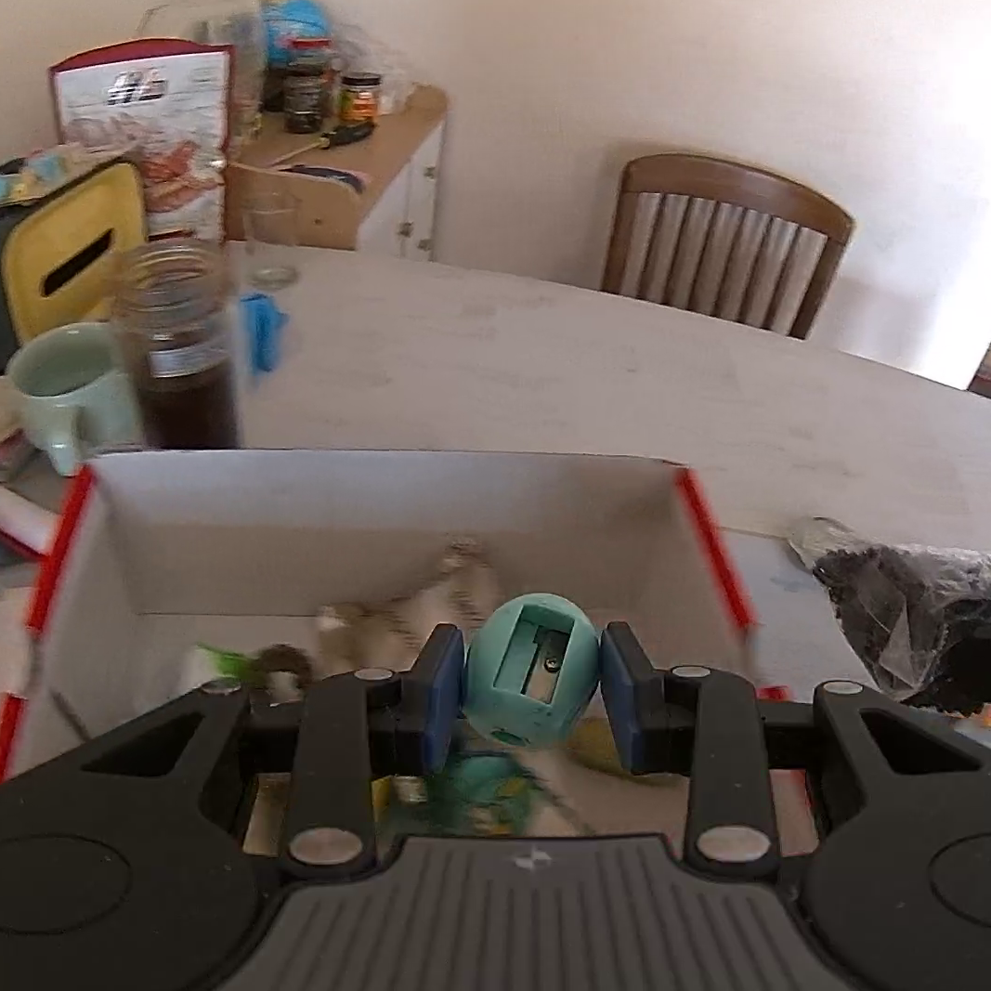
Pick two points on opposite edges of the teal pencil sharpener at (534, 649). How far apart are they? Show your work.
Actual size ≈ 3.3 cm
Edge pixels: (525, 746), (540, 594)
Apparent size = √((540 - 525)² + (746 - 594)²) = 153 px
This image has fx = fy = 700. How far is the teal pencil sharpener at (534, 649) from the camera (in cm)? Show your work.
Distance = focal length · actual size / apparent size = 700 · 3.3 / 153 = 15.1 cm
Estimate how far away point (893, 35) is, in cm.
95.0
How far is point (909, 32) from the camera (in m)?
0.939
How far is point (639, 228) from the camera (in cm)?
117.1
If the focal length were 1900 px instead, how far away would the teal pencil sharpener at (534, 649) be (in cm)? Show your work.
Distance = focal length · actual size / apparent size = 1900 · 3.3 / 153 = 41.0 cm
